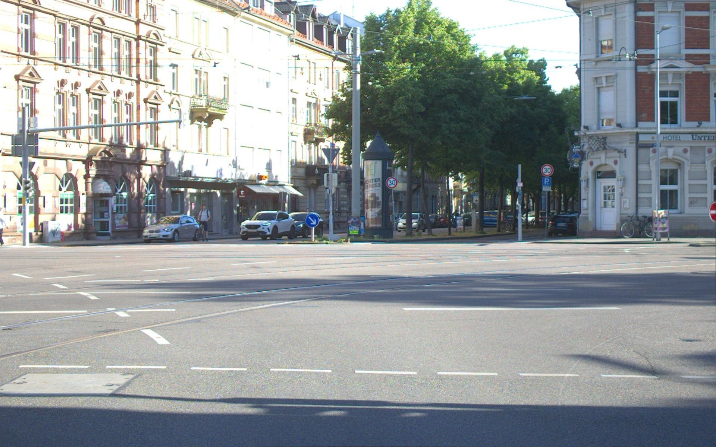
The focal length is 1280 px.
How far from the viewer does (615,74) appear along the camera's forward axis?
192 feet

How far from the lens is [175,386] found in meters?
9.89

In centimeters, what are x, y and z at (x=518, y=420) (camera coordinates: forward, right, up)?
(883, 113, -138)

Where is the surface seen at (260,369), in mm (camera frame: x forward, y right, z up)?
(11007, -824, -1287)

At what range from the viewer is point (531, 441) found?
8091mm

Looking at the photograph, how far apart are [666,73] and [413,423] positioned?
169 feet

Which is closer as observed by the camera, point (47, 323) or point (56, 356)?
point (56, 356)

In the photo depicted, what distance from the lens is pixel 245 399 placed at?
30.8ft

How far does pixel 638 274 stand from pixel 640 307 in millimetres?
6760

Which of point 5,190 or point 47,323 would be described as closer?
point 47,323

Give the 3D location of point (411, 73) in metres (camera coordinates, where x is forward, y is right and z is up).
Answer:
(66.02, 2.86, 7.50)

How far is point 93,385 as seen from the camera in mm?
9816

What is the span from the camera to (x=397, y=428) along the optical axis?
8.38 metres

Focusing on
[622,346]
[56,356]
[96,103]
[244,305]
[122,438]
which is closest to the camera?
[122,438]

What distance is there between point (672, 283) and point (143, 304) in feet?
31.9

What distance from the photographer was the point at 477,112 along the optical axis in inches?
2710

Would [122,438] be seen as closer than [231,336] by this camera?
Yes

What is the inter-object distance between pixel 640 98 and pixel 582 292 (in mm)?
39299

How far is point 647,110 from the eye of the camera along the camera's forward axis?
2265 inches

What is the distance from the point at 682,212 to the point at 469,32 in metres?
18.4

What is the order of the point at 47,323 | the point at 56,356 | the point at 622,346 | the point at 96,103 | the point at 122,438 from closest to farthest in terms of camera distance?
the point at 122,438 → the point at 56,356 → the point at 622,346 → the point at 47,323 → the point at 96,103

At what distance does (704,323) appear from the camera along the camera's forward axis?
1547 centimetres

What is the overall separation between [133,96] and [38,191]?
1487 cm
